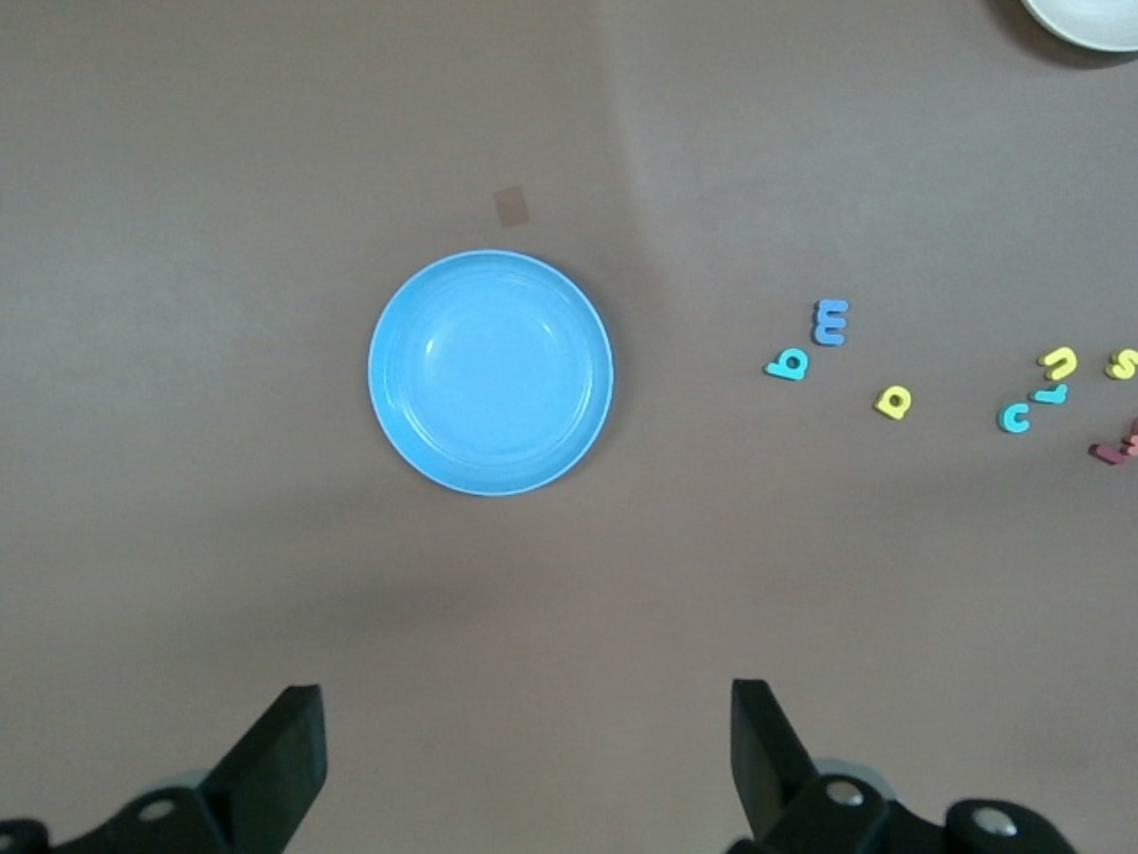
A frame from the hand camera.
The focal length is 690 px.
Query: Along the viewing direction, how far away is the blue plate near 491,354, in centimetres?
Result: That's 57.1 centimetres.
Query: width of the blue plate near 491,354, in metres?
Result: Maybe 0.196 metres.
